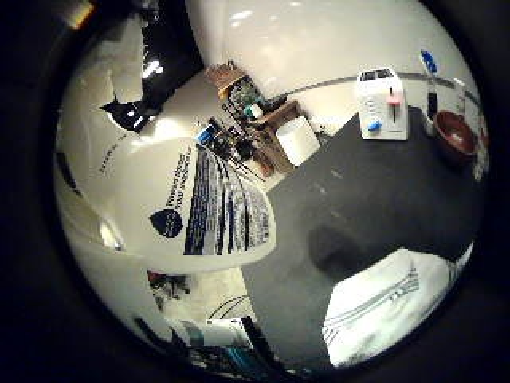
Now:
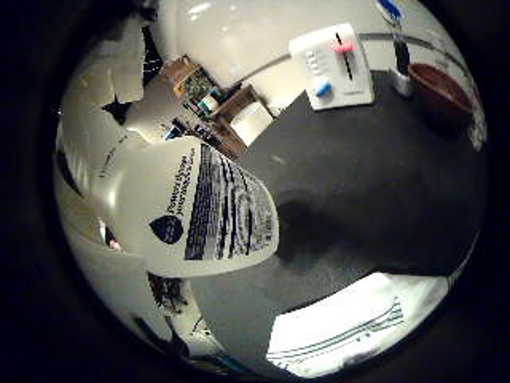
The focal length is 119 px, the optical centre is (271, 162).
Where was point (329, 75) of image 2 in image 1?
[379, 116]
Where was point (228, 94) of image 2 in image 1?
[274, 106]
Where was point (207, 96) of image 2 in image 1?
[253, 104]
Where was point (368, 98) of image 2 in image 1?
[404, 136]
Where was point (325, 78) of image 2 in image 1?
[377, 118]
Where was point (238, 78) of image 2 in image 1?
[283, 92]
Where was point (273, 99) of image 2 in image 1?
[315, 115]
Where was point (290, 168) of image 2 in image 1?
[347, 182]
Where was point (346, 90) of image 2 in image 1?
[390, 129]
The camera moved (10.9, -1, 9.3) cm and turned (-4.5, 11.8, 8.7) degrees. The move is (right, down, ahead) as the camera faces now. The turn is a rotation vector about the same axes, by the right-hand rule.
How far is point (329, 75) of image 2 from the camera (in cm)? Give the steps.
In image 1: (379, 116)
Lens distortion: too large to triangulate
Estimated depth ~ 20.6 cm
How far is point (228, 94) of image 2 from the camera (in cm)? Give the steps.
In image 1: (274, 106)
Lens distortion: too large to triangulate
Estimated depth ~ 102.8 cm
